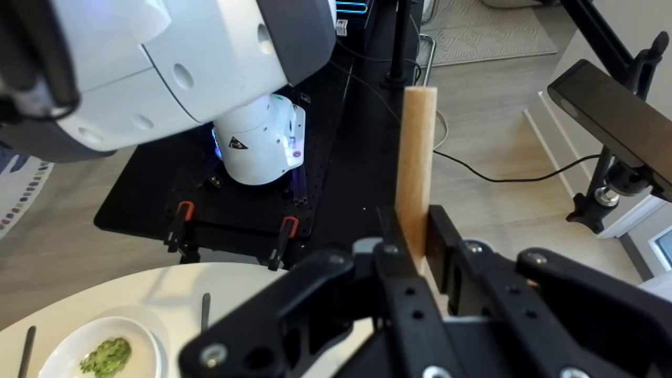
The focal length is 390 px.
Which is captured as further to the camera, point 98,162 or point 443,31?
point 443,31

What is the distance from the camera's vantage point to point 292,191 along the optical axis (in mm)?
781

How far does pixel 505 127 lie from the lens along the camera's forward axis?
190.5 centimetres

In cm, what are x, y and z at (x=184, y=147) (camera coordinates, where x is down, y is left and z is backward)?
(-9.6, 35.4, -88.2)

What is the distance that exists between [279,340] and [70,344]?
678 mm

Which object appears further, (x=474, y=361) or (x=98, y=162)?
(x=98, y=162)

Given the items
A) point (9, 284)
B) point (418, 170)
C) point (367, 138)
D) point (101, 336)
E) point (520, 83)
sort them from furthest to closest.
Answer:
1. point (520, 83)
2. point (9, 284)
3. point (367, 138)
4. point (101, 336)
5. point (418, 170)

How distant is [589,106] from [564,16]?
259.3cm

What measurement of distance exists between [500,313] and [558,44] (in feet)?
8.593

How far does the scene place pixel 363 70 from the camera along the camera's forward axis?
0.980m

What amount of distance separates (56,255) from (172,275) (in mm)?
1201

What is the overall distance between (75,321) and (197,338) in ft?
2.392

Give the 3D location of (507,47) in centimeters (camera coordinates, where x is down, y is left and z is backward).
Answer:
(-82.2, -97.3, -222.6)

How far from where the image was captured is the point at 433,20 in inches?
93.49

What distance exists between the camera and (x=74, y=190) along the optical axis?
1.732m

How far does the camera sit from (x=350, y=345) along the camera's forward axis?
2.042 feet

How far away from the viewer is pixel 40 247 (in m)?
1.576

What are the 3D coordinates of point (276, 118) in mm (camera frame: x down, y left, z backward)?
(-135, 118, -733)

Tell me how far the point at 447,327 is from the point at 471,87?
2164mm

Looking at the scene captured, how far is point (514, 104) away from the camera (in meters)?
1.988

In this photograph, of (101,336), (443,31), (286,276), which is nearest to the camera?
(286,276)

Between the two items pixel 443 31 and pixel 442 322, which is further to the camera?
pixel 443 31

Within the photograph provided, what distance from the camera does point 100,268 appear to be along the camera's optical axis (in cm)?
151.1
